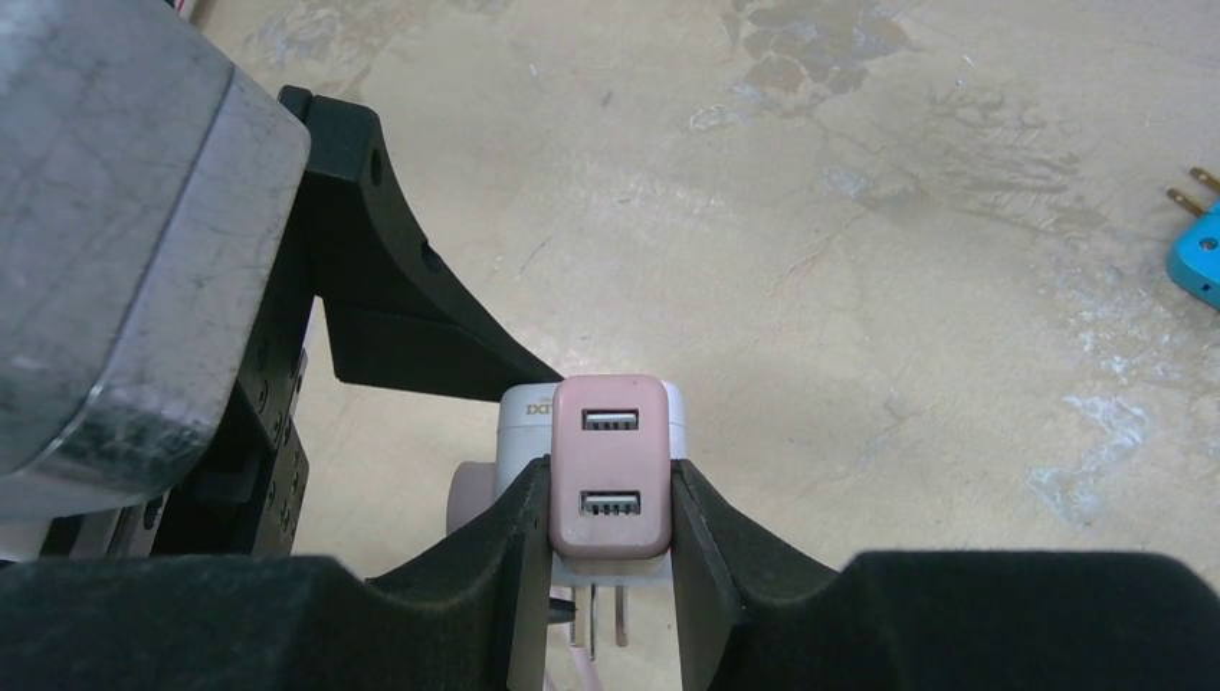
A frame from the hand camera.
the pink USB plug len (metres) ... 0.039
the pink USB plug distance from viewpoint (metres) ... 0.138
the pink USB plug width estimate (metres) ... 0.025
